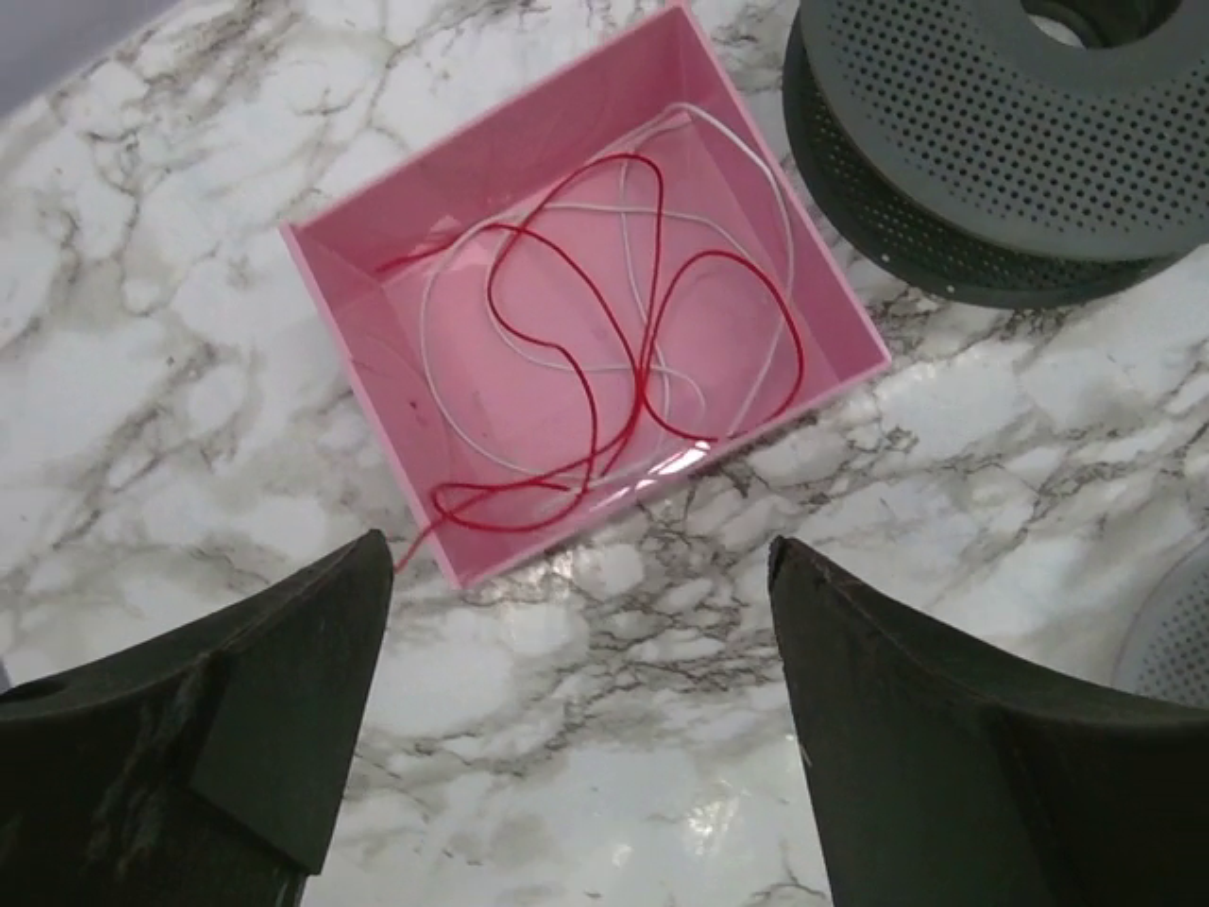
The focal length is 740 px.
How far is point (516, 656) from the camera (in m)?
0.326
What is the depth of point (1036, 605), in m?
0.300
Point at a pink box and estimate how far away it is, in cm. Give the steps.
Location: (352, 312)
Endpoints: (374, 421), (785, 180)
Span in the image = sqrt((785 - 374)**2 + (421 - 180)**2) = 476 px
Real span ~ 16.6 cm
Depth = focal length * real span / span in the image = 740 * 16.6 / 476 = 25.8 cm
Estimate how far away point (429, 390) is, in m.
0.331
